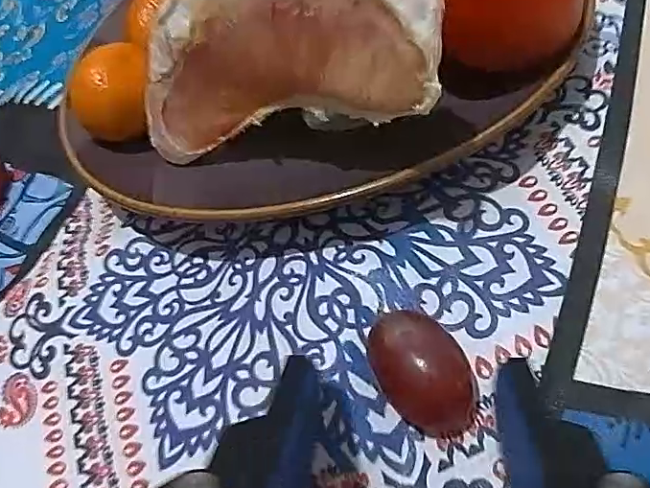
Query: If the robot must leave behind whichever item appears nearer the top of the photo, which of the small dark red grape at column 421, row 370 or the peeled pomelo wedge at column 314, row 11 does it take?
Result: The small dark red grape
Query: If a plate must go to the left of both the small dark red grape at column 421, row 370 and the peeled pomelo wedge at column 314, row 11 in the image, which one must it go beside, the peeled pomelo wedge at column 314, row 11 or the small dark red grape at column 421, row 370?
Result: The peeled pomelo wedge
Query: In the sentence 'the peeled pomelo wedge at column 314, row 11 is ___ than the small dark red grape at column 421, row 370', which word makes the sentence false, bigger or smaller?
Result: Smaller
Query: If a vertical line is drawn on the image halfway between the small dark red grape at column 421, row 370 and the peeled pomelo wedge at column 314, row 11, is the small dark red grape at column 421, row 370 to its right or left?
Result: Right
